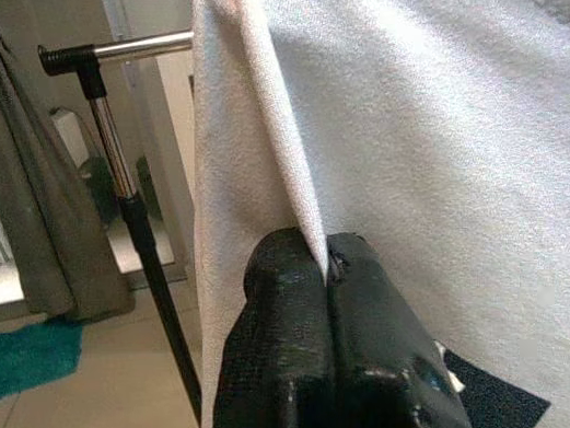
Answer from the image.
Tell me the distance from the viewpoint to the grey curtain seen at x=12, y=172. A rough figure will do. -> 44 inches
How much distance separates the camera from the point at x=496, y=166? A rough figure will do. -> 3 inches
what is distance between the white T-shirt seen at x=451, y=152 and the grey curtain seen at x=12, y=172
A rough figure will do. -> 50 inches
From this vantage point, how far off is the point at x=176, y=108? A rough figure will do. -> 39 inches
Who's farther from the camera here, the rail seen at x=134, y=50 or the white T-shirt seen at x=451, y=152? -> The rail
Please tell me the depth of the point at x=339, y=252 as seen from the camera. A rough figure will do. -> 3 inches
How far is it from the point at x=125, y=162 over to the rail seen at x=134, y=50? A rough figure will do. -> 5 inches
